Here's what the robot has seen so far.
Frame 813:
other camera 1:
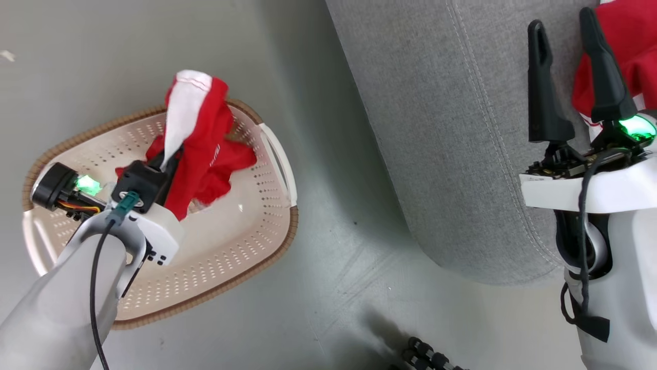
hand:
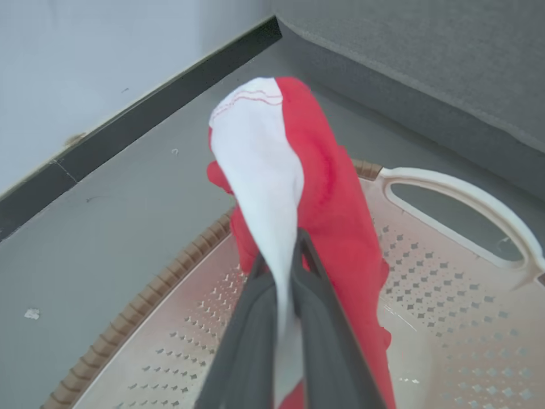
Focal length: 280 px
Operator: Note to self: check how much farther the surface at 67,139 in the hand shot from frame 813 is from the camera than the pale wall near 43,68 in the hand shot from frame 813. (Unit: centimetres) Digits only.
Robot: 6.6
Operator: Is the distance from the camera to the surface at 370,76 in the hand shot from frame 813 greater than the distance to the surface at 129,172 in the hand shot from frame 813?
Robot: nope
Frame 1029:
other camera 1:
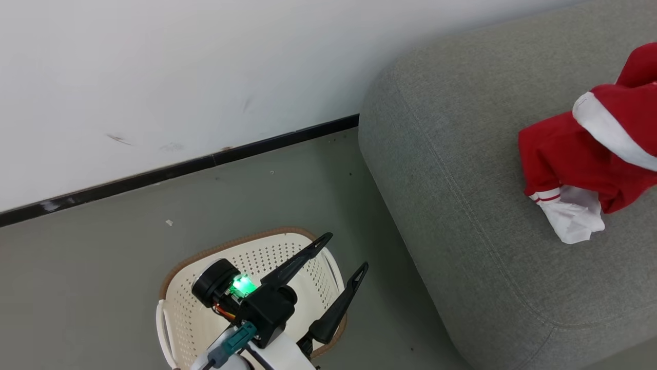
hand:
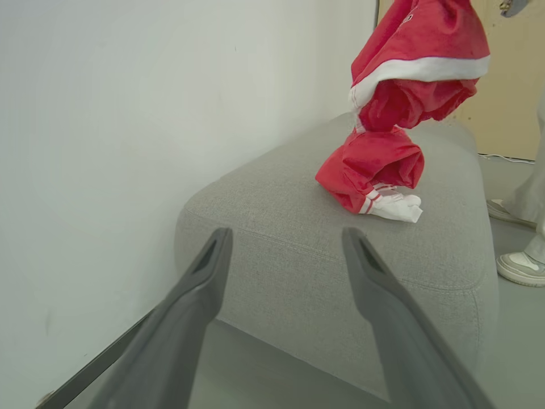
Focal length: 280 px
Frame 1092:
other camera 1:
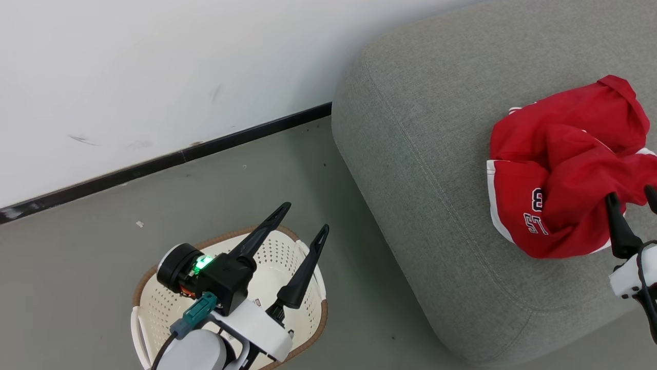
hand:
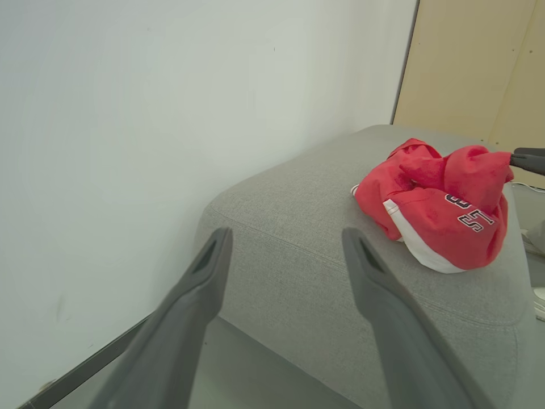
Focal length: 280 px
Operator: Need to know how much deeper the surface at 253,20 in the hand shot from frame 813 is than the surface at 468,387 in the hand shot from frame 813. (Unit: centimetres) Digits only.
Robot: 29.2
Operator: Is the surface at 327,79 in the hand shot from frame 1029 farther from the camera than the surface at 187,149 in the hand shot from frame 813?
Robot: yep
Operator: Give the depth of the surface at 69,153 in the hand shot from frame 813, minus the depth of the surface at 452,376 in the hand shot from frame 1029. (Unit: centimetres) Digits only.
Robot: 32.0
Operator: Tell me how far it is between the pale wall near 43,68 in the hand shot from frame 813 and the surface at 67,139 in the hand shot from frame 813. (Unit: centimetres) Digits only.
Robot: 9.1
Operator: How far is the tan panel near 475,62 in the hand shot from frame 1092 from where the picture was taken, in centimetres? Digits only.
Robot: 148.9
